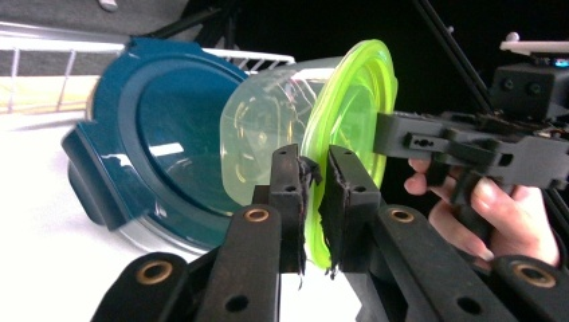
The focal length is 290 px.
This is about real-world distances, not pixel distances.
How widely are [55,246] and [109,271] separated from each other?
0.100 ft

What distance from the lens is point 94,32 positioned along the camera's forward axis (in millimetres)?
1207

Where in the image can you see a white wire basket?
(247, 59)

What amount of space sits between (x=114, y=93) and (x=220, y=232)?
88 millimetres

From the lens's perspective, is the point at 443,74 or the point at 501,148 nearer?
the point at 501,148

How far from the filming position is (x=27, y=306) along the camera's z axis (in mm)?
138

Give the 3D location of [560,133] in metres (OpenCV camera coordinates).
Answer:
(0.169, -0.017, 0.177)

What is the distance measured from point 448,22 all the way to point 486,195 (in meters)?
1.018

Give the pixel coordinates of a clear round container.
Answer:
(267,128)

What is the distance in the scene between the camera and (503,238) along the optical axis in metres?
0.210

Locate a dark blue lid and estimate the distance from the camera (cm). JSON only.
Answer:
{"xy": [153, 134], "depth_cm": 15.0}

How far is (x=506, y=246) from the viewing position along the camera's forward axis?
21.4 cm

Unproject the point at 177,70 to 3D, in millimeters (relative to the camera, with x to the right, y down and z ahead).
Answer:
(-68, -58, 185)

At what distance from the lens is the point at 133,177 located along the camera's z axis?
0.132m

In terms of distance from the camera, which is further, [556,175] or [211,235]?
[556,175]

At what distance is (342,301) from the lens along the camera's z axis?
22.35 inches

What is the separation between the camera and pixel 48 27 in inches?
42.72

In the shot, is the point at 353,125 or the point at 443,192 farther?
the point at 443,192

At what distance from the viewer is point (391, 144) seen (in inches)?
6.68

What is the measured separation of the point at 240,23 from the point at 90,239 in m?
1.445
